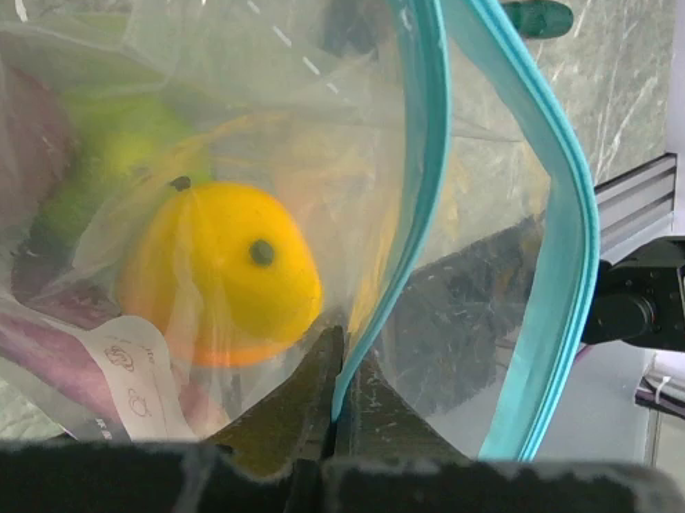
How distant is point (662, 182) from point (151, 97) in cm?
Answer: about 57.5cm
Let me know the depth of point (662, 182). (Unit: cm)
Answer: about 64.5cm
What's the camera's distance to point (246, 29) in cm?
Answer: about 30.2cm
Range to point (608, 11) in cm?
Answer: about 51.0cm
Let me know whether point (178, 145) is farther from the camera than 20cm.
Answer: yes
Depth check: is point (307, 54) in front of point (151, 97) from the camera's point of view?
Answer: no
